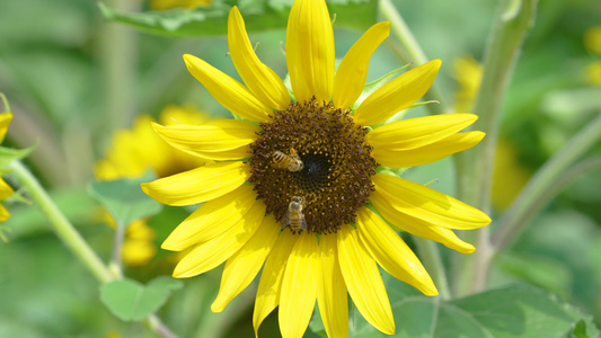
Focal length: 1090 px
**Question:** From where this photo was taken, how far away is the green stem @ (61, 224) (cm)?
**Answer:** 44.4 centimeters

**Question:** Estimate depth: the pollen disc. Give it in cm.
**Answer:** 44.4 centimeters

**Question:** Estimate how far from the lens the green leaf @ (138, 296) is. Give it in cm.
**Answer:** 43.8 centimeters

